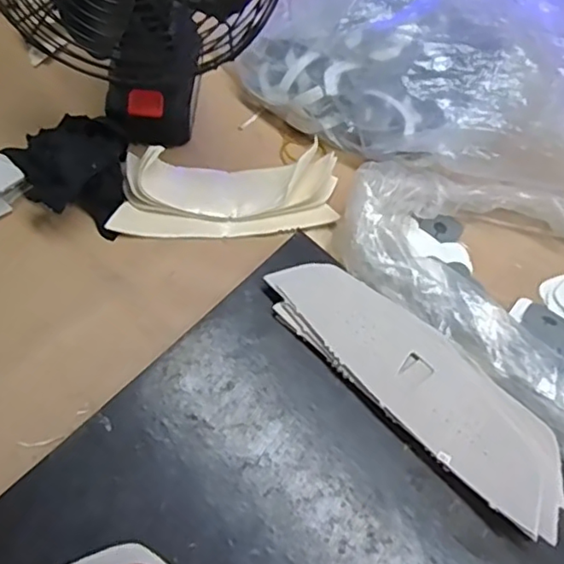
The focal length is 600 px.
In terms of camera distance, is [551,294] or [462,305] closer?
[462,305]

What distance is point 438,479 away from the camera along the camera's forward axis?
41.1 cm

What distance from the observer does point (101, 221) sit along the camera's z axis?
473 millimetres

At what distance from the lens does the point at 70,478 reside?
1.258 feet

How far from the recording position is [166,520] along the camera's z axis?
38.0 centimetres

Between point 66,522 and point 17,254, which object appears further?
point 17,254

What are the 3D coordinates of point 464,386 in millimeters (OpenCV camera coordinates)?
(116, 64, 414)

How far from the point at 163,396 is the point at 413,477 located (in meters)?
0.167

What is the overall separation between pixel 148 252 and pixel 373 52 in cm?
29.4

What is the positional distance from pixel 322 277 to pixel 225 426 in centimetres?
12.2

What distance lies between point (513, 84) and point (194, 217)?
0.272 m

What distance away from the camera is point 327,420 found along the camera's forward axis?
41.8cm

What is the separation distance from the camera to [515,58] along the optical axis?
46.3 cm

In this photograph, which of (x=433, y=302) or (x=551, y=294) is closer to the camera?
(x=433, y=302)

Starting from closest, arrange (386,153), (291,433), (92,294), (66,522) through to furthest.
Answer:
(66,522)
(291,433)
(92,294)
(386,153)

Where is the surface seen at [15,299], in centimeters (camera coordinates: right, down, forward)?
(-20.7, 1.3, 45.5)

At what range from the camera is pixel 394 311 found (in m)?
0.437

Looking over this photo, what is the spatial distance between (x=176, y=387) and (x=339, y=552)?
138mm

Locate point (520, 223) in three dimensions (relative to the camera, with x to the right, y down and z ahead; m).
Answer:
(0.202, -0.052, 0.529)

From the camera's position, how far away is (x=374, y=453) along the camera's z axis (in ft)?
1.352

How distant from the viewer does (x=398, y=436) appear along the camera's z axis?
418mm

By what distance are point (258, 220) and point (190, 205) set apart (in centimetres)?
5.9

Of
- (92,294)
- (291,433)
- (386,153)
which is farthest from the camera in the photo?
(386,153)
